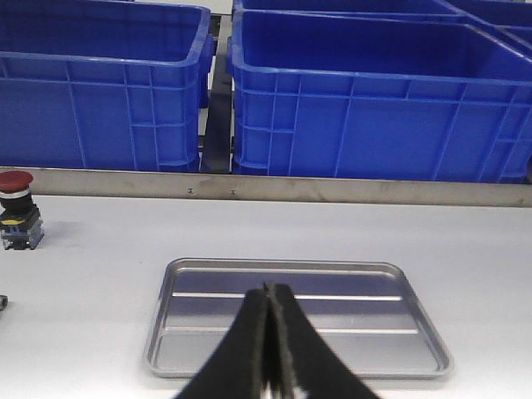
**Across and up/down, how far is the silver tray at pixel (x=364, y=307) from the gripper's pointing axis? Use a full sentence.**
To line the gripper up with the silver tray at pixel (x=364, y=307) in its own frame, it should move 91 mm right and 163 mm down.

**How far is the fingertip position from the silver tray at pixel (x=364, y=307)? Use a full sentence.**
From the fingertips, the distance to the silver tray at pixel (x=364, y=307) comes to 309 mm.

